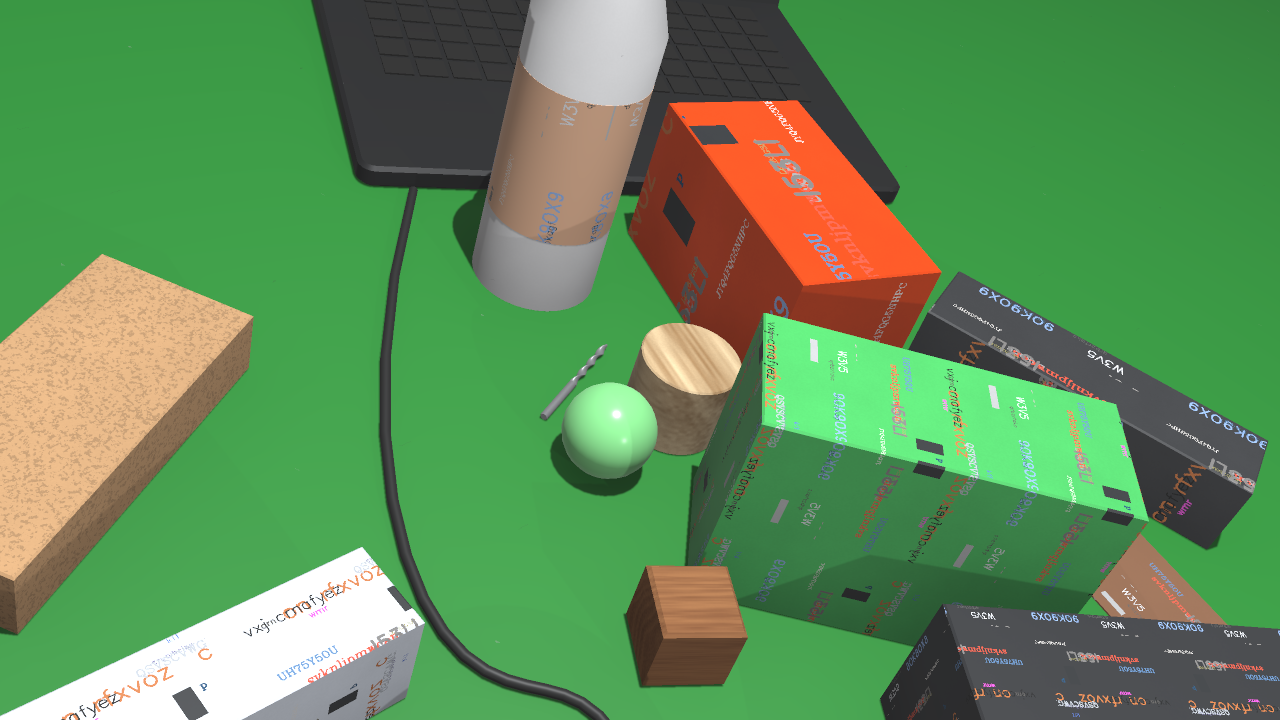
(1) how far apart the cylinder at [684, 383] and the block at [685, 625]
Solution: approx. 12.1 cm
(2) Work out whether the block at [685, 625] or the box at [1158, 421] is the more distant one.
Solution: the box
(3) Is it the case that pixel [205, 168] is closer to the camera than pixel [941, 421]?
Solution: no
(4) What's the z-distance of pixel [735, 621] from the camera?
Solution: approx. 48.4 cm
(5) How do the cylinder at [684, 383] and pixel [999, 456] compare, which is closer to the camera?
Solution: pixel [999, 456]
